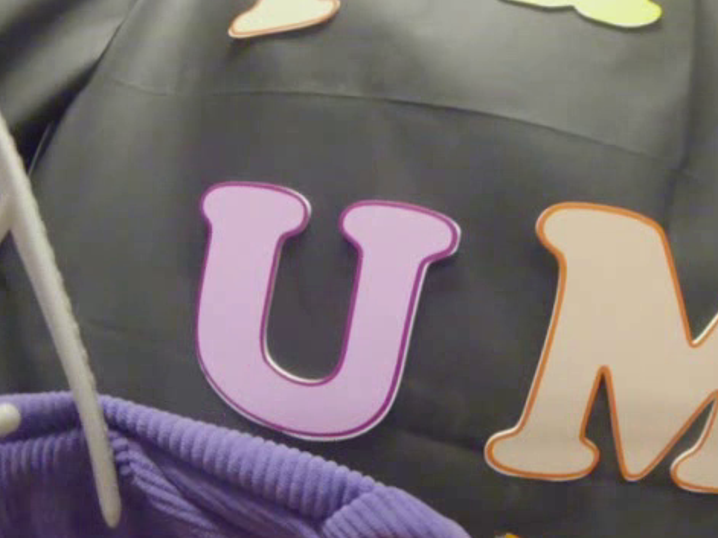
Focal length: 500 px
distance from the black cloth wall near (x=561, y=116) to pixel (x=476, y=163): 111 millimeters
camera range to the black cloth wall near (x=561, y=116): 458 millimeters
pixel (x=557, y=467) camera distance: 390 millimeters
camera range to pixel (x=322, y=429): 458 millimeters
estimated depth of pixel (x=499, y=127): 469 millimeters
